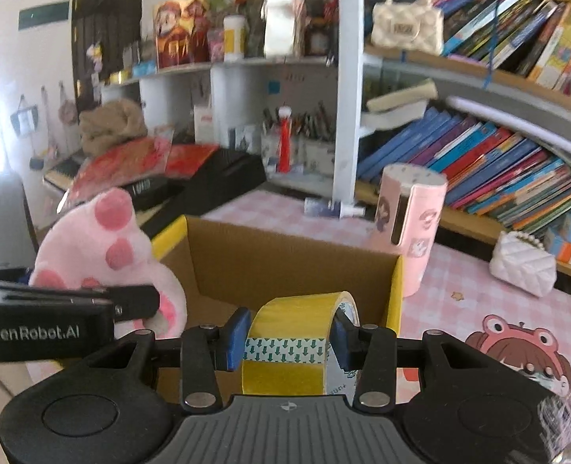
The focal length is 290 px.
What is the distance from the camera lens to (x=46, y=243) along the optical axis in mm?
130

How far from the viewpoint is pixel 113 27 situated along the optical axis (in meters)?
1.205

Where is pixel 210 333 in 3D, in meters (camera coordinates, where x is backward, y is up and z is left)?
(-0.093, -0.034, 0.025)

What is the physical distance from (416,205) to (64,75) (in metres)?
2.609

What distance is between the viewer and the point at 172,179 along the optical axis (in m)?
0.611

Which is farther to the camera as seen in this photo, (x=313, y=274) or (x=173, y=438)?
(x=313, y=274)

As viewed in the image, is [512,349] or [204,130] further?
[204,130]

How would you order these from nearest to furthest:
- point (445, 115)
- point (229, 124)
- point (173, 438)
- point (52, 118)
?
1. point (173, 438)
2. point (445, 115)
3. point (229, 124)
4. point (52, 118)

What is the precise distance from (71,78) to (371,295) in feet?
8.583

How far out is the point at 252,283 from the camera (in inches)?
12.88

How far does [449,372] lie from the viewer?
6.0cm

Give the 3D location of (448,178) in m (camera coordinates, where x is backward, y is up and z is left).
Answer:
(-0.511, 0.108, -0.317)

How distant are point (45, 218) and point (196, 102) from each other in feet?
5.951

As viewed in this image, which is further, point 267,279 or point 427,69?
point 427,69

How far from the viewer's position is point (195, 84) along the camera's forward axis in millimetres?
1043

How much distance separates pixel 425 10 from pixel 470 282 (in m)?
0.445

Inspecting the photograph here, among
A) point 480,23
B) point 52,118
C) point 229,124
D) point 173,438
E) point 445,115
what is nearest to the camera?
point 173,438

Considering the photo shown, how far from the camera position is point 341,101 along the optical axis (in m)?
0.489

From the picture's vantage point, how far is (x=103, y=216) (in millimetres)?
142

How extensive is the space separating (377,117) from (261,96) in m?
0.493

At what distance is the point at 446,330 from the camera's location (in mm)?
317

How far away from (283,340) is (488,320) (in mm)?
358

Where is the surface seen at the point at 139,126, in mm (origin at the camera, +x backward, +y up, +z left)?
(-915, 381, 519)
